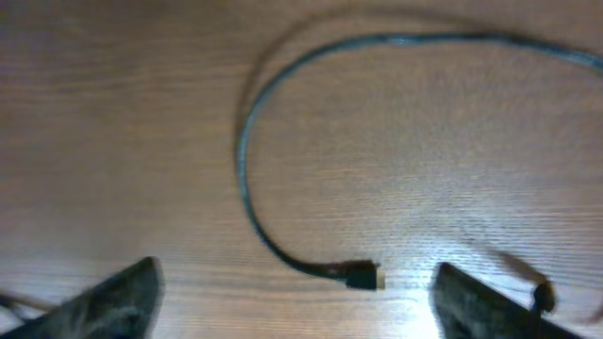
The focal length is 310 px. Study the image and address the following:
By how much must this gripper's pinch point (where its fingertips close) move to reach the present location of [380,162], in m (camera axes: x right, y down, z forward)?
(0.058, -0.039, 0.122)

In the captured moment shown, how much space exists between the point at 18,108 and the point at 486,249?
37.8cm

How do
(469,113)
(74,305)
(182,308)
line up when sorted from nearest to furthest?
(74,305), (469,113), (182,308)

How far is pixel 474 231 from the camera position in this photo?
217 millimetres

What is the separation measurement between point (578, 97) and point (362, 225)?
0.16 m

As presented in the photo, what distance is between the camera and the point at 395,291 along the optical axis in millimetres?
233

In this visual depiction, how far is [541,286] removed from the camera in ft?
0.72

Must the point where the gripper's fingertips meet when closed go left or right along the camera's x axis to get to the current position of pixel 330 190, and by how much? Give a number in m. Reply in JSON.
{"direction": "right", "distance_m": 0.023}

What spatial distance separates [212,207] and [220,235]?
2.4 cm

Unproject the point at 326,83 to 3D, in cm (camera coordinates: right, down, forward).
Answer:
(1.9, -5.9, 21.1)

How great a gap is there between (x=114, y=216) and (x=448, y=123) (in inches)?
10.51

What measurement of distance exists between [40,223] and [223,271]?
16.8 cm

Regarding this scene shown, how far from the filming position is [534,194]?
0.21 meters

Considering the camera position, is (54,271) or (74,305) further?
(54,271)

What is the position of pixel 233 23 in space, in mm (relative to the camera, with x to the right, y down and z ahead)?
(-46, -101, 212)

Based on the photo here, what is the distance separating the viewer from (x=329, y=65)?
0.21 meters

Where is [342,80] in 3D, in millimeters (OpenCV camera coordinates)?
(30, -60, 210)

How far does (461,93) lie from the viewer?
20.2 centimetres

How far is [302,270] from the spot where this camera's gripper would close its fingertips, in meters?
0.15

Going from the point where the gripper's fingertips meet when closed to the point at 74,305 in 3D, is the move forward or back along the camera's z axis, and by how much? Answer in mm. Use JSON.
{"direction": "back", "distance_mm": 31}

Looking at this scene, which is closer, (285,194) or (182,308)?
(285,194)

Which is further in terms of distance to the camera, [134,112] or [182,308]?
[182,308]

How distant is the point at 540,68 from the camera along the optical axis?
0.19 m

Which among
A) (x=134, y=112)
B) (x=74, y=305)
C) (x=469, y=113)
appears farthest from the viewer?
(x=134, y=112)

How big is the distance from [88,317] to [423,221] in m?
0.21

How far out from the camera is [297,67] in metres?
0.21

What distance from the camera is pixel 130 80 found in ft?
0.75
